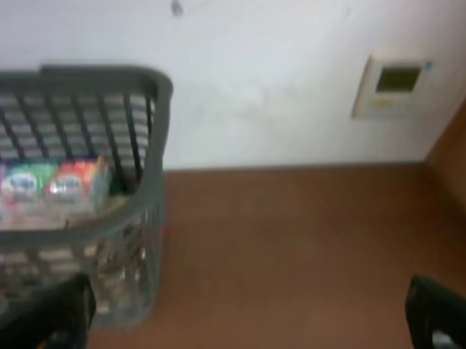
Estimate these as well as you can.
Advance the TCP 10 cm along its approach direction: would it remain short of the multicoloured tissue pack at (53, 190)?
yes
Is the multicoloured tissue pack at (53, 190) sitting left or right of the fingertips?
left
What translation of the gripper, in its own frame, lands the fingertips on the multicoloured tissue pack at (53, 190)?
23.9 cm to the left, 10.4 cm down and 26.2 cm forward
